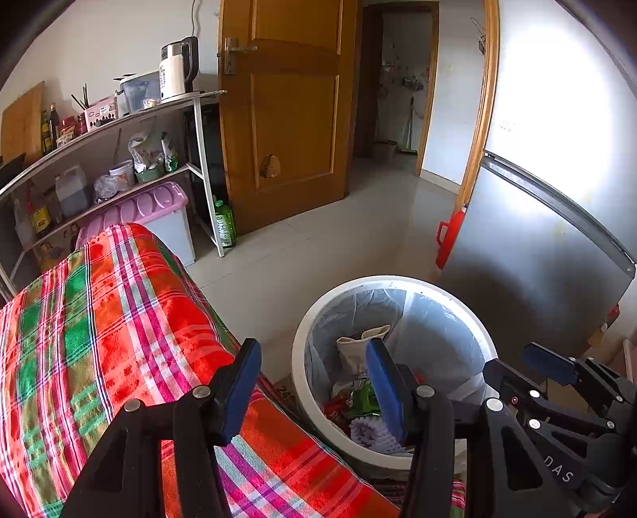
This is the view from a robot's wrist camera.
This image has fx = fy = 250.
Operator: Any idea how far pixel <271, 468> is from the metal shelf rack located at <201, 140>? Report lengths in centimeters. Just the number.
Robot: 95.2
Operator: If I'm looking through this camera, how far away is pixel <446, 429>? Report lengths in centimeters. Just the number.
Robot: 5.0
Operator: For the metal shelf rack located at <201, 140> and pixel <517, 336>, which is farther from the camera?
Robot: metal shelf rack located at <201, 140>
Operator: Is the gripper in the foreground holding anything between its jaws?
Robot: No object is visibly held between the gripper's jaws.
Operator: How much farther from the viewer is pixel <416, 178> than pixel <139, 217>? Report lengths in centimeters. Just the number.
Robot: 146.8
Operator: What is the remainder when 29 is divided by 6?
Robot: The remainder is 5, because 6 multiplied by 4 is 24.
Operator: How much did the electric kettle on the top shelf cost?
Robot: The photo cannot show that.
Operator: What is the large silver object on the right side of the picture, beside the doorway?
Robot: A refrigerator
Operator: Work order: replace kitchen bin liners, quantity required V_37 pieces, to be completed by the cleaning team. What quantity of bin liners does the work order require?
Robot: V_37 pieces
